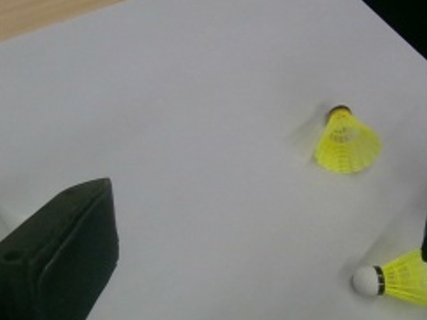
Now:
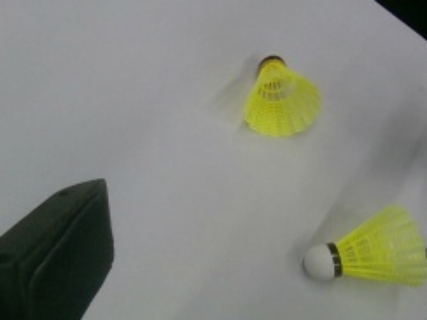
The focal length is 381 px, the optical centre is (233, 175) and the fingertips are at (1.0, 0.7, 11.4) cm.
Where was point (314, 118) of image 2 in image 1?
[371, 160]
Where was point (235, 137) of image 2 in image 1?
[303, 169]
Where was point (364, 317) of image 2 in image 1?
out of view
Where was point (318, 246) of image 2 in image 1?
[366, 267]
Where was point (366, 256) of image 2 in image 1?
[406, 280]
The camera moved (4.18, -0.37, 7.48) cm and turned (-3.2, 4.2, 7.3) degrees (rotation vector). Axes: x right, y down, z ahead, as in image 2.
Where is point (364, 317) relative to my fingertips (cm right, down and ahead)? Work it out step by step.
In image 1: out of view, so can't triangulate
Depth ≈ 29.7 cm
Right of the camera ≈ 10.3 cm
Down from the camera ≈ 11.2 cm
Offset = (right, down, depth) - fingertips = (10.3, 11.2, 29.7) - (1.0, 0.7, 11.4) = (9.3, 10.5, 18.3) cm
Would closing now pinch that exact spot? no
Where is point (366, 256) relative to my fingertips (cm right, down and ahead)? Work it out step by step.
In image 1: (406, 280)
Lens distortion: small
With the camera's turn undone = (406, 280) rotated by (3.2, -4.2, -7.3) degrees = (382, 235)
Disparity in y = 235 - 256 = -21 px
Pixels from centre = 235 - 175 = 60 px
Depth = (focal length × move down - pixels from centre × move ahead) / disparity = (381 × (-0.37) - 60 × 7.48) / (-21) = (-140.97 - 448.8) / (-21) = -589.77 / (-21) = 28.1 cm
Right of the camera = (x - centre x) × depth / focal length = (366 - 233) × 28.1 / 381 = 9.8 cm
Down from the camera = (y - centre y) × depth / focal length = (256 - 175) × 28.1 / 381 = 6.0 cm
Offset = (right, down, depth) - fingertips = (9.8, 6.0, 28.1) - (1.0, 0.7, 11.4) = (8.8, 5.3, 16.7) cm
Would closing now pinch that exact spot? no
